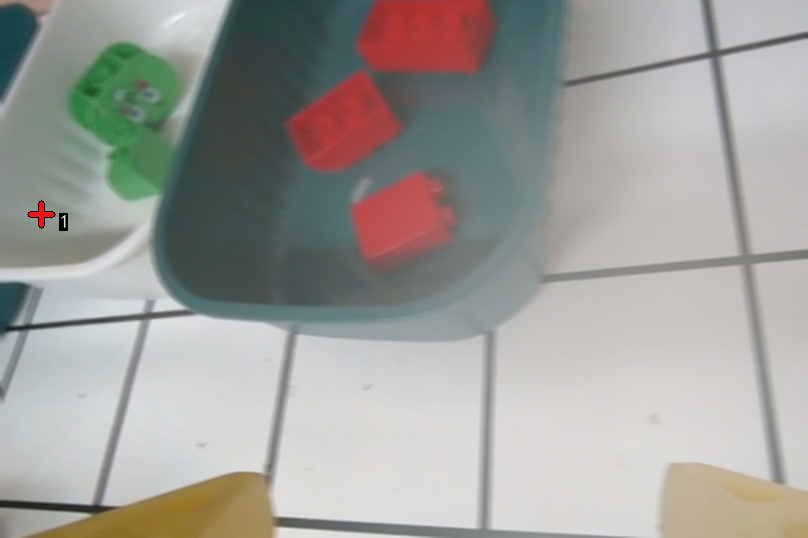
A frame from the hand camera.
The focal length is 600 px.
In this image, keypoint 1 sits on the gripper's left.
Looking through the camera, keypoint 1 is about 35.7 centimetres away.
